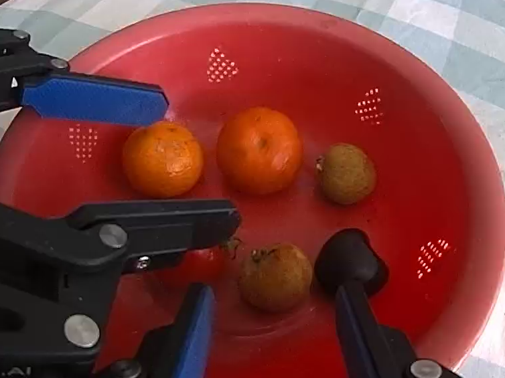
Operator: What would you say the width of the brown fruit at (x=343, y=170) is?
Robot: It's about 2.7 cm across.
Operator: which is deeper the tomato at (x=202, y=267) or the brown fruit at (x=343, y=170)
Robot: I think the brown fruit.
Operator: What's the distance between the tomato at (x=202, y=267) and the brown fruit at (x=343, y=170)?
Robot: Estimated: 7.5 cm.
